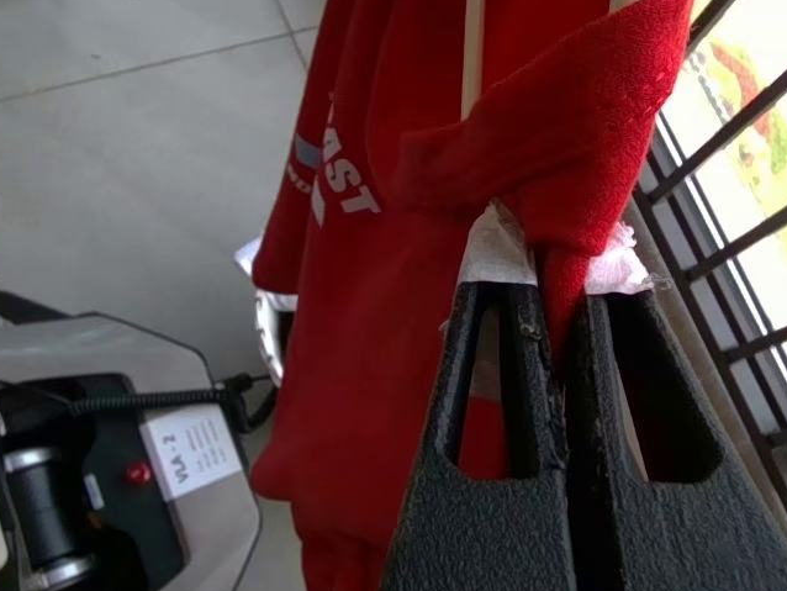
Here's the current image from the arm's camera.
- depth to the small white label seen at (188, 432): 38.7 in
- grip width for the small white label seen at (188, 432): 3.7 in
